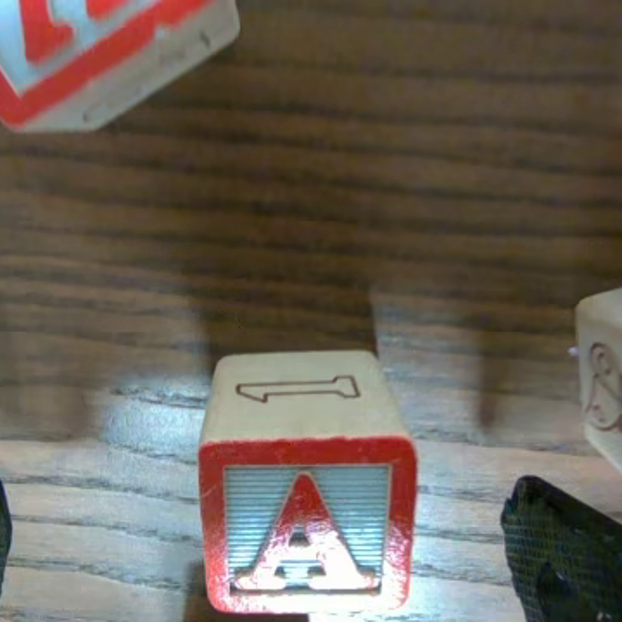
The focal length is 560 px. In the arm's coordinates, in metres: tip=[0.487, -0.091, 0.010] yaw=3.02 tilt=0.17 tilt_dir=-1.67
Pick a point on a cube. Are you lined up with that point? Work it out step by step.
Cube: pixel (306, 456)
Going straight down, the gripper lands at: (245, 510)
Offset right in the picture ≈ 0.008 m
Offset up in the picture ≈ 0.019 m
Picture right, in the arm's axes = (cos(yaw), sin(yaw)) = (cos(3.02), sin(3.02)) = (-0.993, 0.121)
Picture up, in the arm's axes = (-sin(yaw), cos(yaw)) = (-0.121, -0.993)
Move = offset right · picture right + offset up · picture up = 0.008 · (-0.993, 0.121) + 0.019 · (-0.121, -0.993) = (-0.010, -0.018) m
New position = tip + move = (0.487, -0.091) + (-0.010, -0.018) = (0.477, -0.109) m
Distance to move = √((-0.010)² + (-0.018)²) = 0.021 m
Lined up (within 0.02 m)? 0.021 ≥ 0.02, so no
